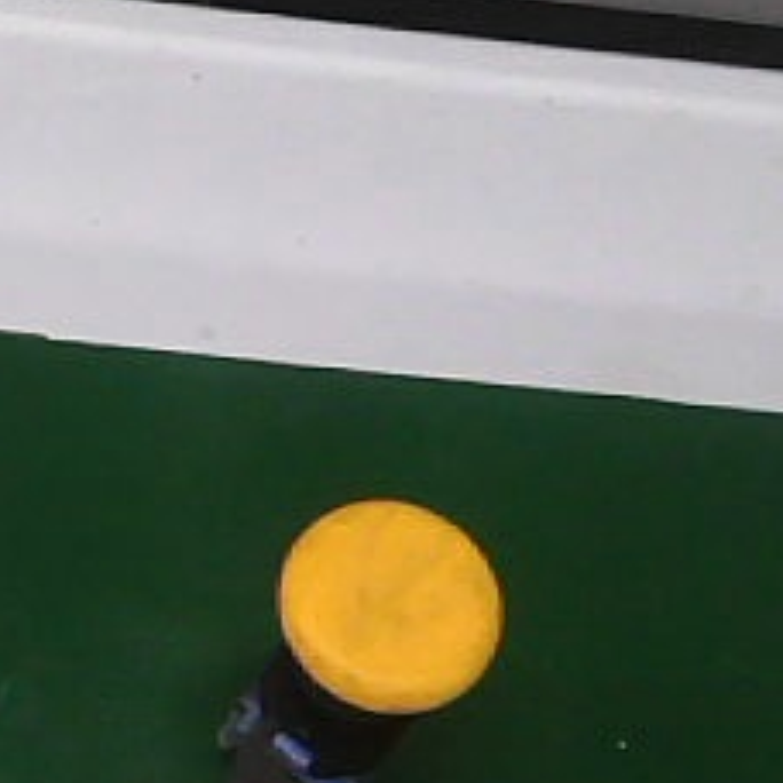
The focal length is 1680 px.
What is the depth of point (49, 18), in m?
0.510
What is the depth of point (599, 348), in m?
0.485
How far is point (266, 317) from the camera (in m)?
0.475
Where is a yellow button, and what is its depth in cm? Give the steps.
Location: (389, 595)
Edge pixels: (310, 527), (468, 684)
Size in the image = sqrt((468 - 310)**2 + (684 - 527)**2) = 223 px
True size ~ 3.8 cm
Depth = focal length * true size / size in the image = 1680 * 3.8 / 223 = 28.6 cm
